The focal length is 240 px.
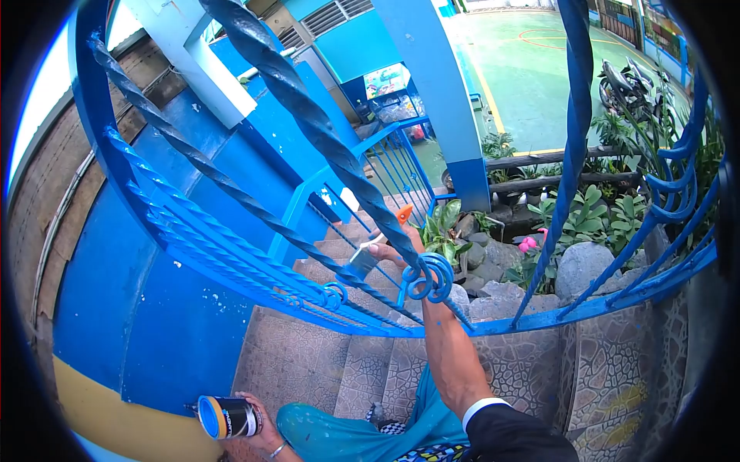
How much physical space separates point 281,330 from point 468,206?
81.83 inches

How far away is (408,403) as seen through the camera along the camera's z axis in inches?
28.24

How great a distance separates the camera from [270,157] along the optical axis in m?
2.26

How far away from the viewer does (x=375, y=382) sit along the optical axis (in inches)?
38.26

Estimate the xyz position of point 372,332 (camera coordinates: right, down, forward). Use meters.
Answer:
(-0.003, 0.461, 0.927)

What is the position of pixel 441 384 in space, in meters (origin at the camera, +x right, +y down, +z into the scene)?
(0.123, 0.292, 0.343)

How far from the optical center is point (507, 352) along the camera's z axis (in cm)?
55.0

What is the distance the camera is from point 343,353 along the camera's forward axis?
1312 millimetres

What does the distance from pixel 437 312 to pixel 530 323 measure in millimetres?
285

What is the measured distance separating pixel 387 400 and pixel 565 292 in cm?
77.0

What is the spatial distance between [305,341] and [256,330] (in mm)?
650

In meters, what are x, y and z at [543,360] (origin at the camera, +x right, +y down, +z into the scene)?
(0.503, 0.404, 0.475)

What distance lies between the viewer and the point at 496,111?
11.723 feet

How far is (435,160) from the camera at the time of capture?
3279 millimetres

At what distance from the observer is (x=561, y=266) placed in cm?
59.7

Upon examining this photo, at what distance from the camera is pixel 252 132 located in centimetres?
199.9
